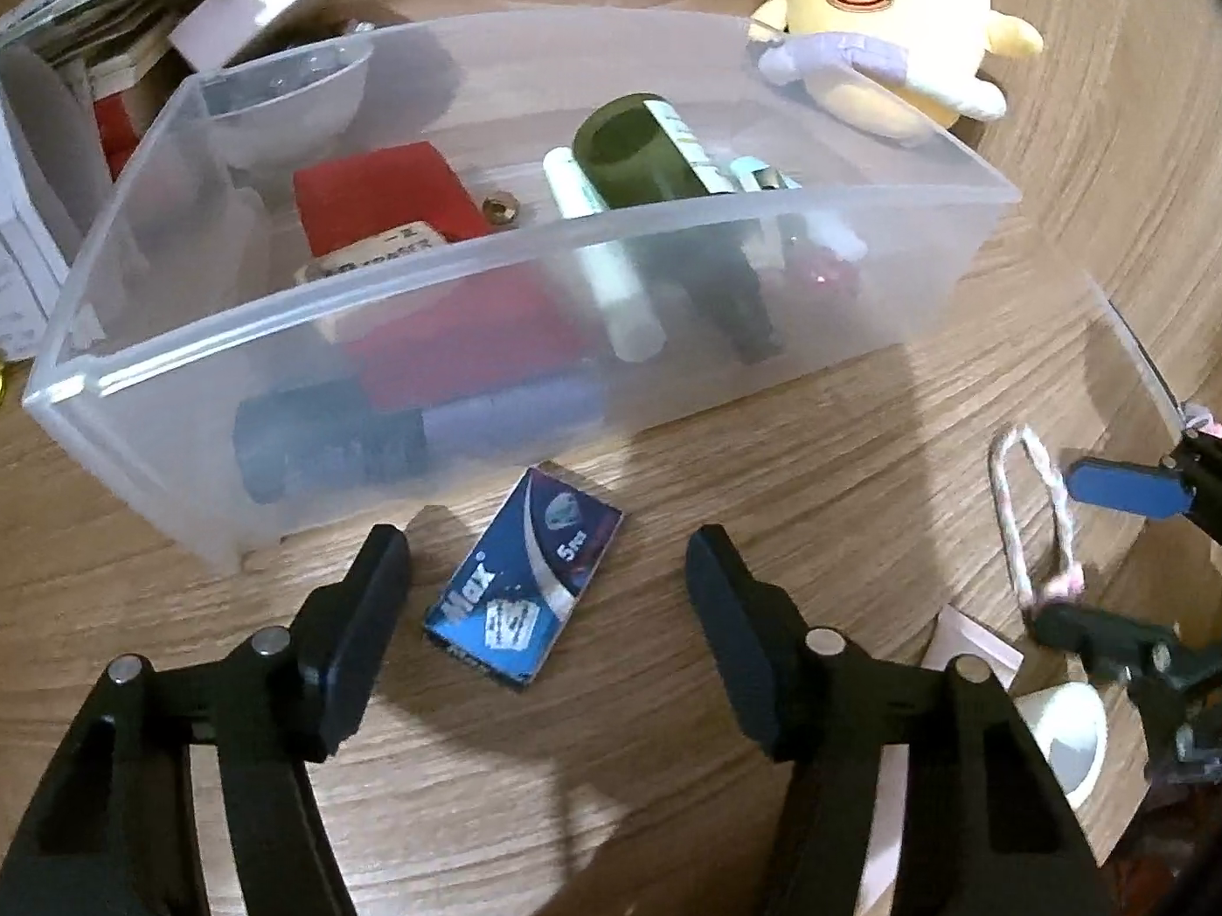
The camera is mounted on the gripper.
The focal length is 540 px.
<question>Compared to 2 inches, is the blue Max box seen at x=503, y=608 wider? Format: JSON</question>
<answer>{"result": false}</answer>
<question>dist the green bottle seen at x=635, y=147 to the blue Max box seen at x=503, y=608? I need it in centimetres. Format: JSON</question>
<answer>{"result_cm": 13.7}</answer>
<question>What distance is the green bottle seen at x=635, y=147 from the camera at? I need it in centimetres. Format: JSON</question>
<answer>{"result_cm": 15.4}</answer>
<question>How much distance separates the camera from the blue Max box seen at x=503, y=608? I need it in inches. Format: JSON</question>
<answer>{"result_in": 4.3}</answer>
